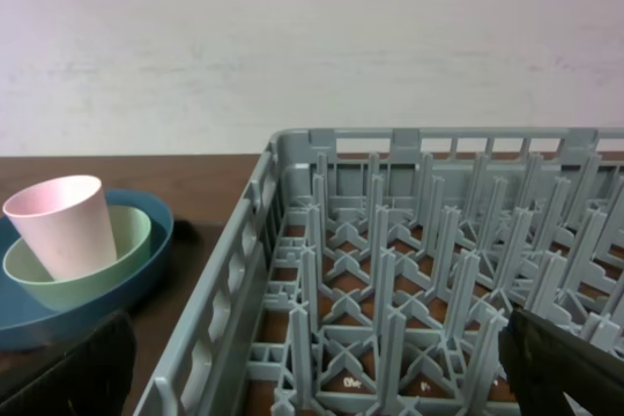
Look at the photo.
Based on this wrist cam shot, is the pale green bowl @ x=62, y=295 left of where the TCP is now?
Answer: Yes.
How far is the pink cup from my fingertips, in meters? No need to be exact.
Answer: 0.28
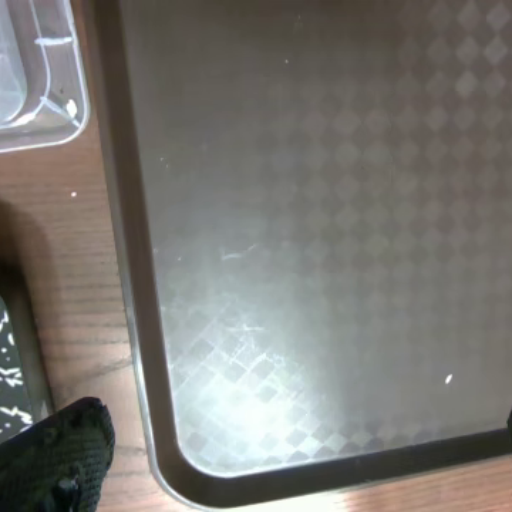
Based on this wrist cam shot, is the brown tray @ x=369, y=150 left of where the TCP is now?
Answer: No.
